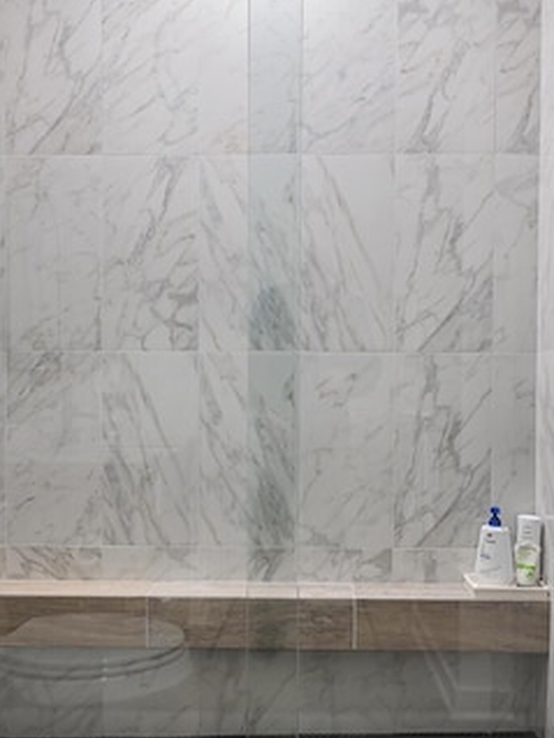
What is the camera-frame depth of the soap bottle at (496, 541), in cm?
147.0
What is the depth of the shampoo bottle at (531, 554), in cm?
147.6
